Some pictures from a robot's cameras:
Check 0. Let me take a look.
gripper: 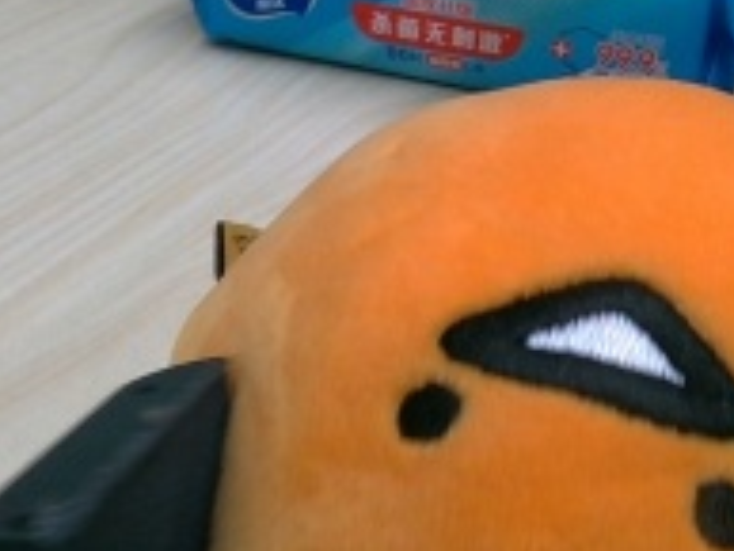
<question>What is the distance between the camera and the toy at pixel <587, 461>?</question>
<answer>2.7 inches.</answer>
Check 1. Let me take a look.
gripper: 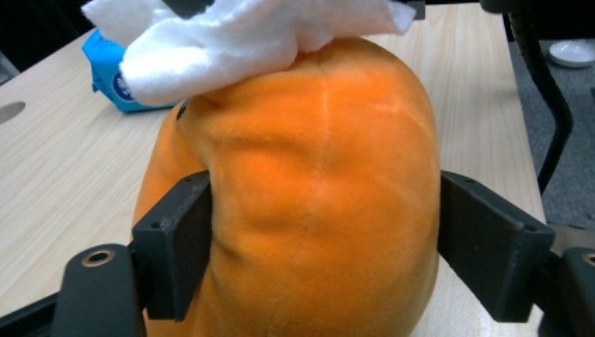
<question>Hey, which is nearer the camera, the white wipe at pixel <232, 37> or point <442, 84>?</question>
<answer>It looks like the white wipe at pixel <232, 37> is nearer.</answer>
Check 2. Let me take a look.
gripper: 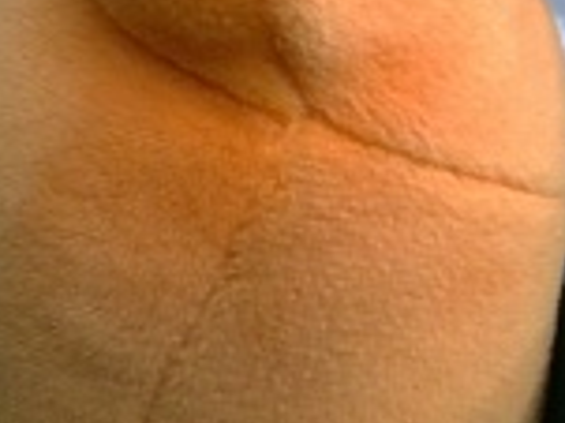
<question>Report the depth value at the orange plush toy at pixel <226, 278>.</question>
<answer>It's about 2.6 inches away.</answer>
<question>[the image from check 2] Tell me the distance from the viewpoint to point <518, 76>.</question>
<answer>Around 2.9 inches.</answer>
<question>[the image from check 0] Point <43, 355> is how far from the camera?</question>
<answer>That's 8.5 inches.</answer>
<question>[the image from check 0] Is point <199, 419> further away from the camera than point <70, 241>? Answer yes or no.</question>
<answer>no</answer>
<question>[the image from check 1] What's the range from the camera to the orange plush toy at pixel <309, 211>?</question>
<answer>Approximately 2.6 inches.</answer>
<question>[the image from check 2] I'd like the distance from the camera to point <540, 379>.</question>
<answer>The camera is 3.3 inches from point <540, 379>.</answer>
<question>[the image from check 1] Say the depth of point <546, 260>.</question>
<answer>Its depth is about 2.5 inches.</answer>
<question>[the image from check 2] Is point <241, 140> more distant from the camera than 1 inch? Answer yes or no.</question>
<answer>yes</answer>
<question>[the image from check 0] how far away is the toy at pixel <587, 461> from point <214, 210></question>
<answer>~8.0 inches</answer>
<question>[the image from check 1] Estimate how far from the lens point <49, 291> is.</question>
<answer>It's roughly 7.1 inches from the lens.</answer>
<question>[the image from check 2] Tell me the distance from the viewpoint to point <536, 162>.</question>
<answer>Close to 2.9 inches.</answer>
